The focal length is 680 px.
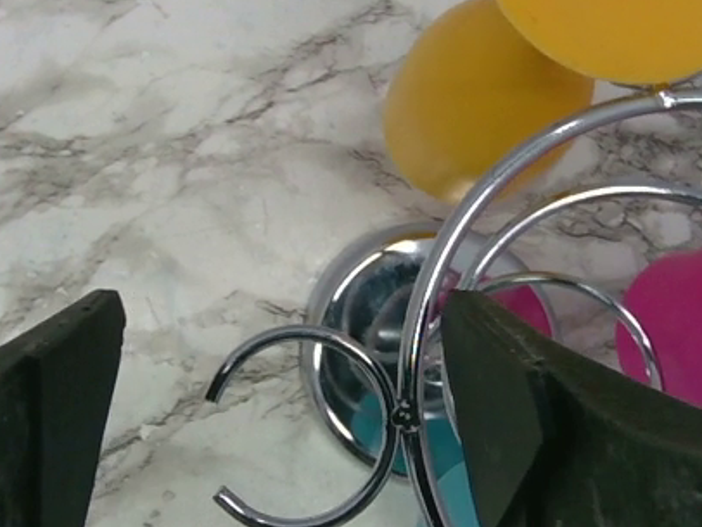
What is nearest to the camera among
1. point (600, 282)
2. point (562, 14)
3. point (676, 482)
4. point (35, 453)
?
point (676, 482)

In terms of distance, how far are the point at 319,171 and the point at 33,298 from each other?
0.177 m

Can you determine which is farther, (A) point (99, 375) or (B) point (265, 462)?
(B) point (265, 462)

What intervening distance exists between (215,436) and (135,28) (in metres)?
0.241

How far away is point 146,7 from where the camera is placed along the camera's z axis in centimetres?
39.1

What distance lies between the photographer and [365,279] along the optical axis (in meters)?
0.381

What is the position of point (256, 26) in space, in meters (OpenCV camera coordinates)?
(-0.057, -0.142, 0.399)

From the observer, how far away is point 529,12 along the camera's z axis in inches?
6.42

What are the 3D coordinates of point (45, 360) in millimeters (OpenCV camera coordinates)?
(-48, 15, 106)

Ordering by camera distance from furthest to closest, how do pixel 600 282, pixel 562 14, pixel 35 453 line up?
pixel 600 282 → pixel 562 14 → pixel 35 453

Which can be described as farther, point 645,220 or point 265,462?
point 645,220

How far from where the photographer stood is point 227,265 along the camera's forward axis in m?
0.387

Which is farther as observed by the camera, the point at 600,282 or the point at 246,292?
the point at 600,282

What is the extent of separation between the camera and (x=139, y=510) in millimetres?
373

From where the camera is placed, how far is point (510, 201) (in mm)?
410

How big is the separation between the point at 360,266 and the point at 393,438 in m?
0.224

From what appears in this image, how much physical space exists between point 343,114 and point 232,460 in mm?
208

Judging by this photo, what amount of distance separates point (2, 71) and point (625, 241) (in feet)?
1.255

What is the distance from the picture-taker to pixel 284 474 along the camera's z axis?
38.4cm

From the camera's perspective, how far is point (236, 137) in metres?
0.393

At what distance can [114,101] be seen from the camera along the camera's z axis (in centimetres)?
38.5

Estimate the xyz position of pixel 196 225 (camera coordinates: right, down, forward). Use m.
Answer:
(-0.089, -0.022, 0.387)

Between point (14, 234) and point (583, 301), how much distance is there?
13.03 inches
